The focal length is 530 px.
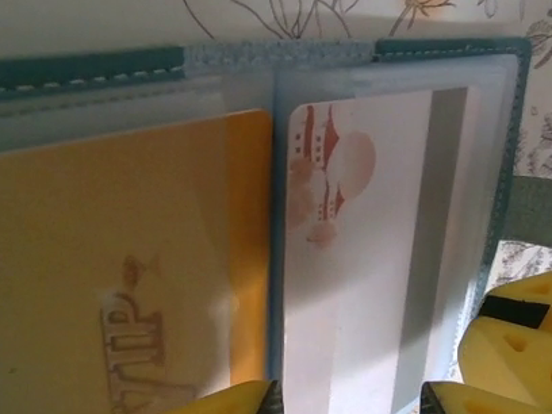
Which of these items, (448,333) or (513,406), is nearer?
(513,406)

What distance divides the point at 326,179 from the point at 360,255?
0.86 inches

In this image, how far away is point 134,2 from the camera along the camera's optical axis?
78mm

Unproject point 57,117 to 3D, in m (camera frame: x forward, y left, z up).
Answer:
(0.070, 0.027, 0.011)

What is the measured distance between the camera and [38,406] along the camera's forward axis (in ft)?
0.249

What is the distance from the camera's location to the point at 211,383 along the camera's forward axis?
0.096m

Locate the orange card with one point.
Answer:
[68,238]

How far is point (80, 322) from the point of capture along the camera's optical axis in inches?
2.99

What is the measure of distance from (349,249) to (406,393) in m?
0.060

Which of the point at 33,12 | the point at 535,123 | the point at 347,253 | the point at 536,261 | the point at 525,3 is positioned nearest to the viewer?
the point at 33,12

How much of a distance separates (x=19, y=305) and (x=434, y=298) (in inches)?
3.86

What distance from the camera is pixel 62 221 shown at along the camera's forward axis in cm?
7.0

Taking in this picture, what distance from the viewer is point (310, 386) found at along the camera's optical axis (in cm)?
11.2

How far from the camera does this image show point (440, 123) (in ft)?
0.361

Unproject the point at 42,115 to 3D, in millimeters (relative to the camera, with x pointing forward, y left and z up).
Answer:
(69, 29, 11)

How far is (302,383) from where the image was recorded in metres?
0.110

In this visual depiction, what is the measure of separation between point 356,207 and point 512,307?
55 mm

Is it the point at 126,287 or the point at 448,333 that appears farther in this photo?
the point at 448,333
